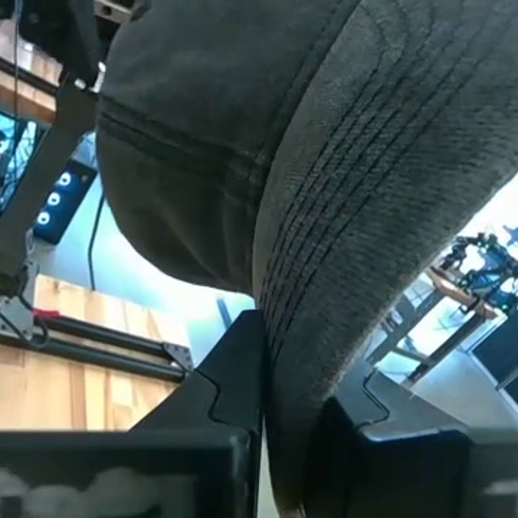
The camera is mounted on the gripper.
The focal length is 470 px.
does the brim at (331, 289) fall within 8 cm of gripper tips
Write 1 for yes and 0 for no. 1
